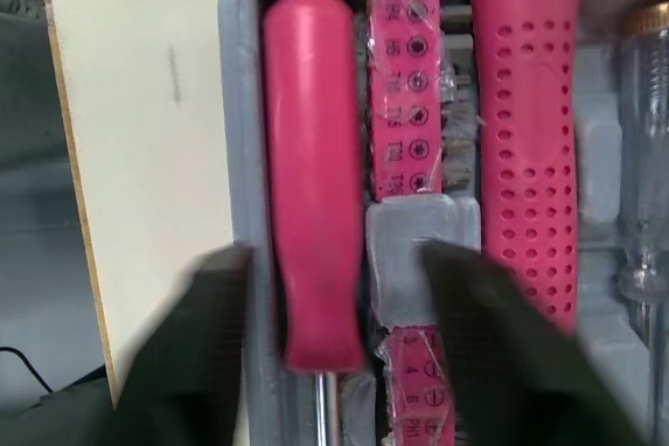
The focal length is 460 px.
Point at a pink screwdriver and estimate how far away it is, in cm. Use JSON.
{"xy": [309, 48], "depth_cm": 10.2}
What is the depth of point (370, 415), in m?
0.115
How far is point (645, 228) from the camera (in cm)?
10.8
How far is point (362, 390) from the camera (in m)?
0.115
